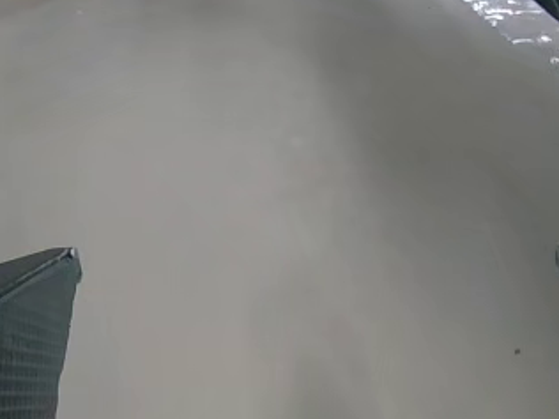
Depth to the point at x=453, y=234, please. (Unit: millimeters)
Depth: 200 millimeters.
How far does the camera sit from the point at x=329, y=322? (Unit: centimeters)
Depth: 17.6 centimeters.
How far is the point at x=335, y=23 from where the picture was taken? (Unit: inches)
It's about 13.0 inches away.
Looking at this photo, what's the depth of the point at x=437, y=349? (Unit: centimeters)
Maybe 16.6 centimeters.
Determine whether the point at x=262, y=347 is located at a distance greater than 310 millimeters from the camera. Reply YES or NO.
NO
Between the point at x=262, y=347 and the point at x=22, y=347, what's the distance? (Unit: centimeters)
I get 10.0 centimeters.
